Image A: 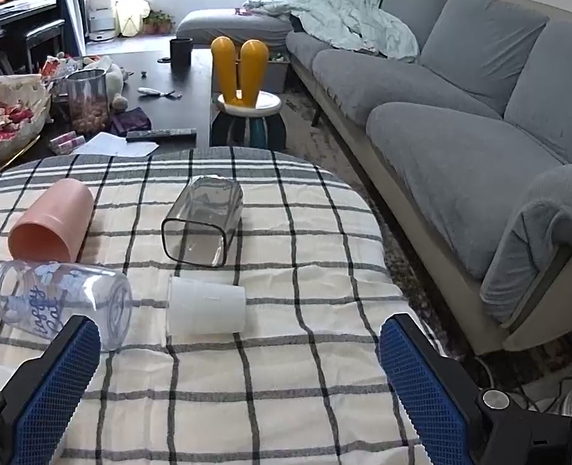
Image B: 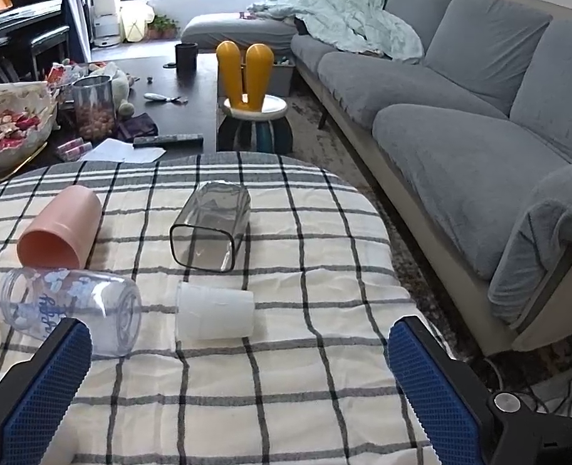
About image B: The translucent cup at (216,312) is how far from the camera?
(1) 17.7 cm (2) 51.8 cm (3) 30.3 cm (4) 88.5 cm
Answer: 3
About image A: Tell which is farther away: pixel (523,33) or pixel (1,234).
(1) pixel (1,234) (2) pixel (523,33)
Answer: 2
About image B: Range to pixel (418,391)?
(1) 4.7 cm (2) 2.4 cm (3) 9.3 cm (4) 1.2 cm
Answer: 3
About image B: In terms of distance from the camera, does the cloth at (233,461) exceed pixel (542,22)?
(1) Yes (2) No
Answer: 2
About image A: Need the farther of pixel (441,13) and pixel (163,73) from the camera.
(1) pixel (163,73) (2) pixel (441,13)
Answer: 2
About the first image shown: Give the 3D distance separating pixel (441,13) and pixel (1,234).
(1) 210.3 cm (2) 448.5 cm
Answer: 1
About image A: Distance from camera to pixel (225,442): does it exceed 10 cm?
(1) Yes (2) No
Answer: 1
